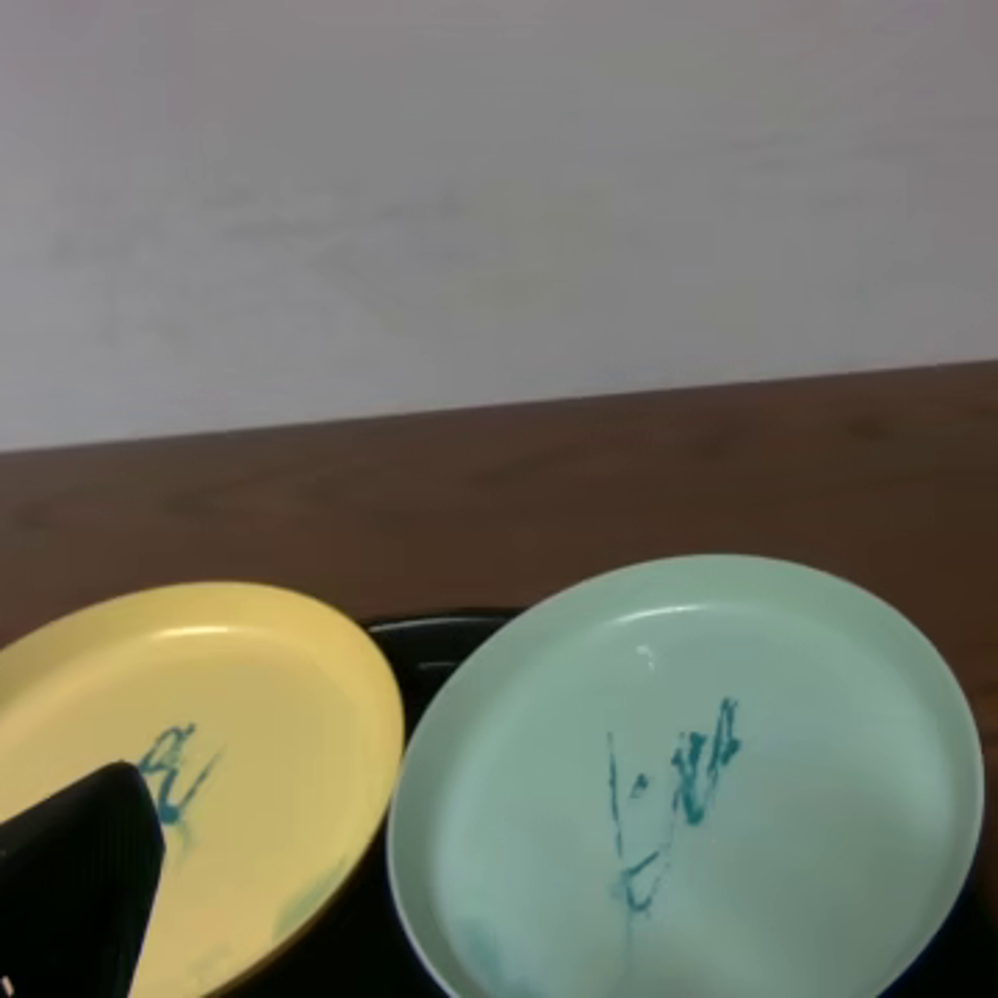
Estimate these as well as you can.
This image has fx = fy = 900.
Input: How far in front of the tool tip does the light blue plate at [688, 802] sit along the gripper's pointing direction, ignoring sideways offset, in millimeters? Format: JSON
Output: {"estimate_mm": 143}
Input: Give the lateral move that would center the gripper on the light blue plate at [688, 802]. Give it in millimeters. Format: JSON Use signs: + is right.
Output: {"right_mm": 35}
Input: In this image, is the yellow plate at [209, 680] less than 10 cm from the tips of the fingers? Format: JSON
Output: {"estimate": false}
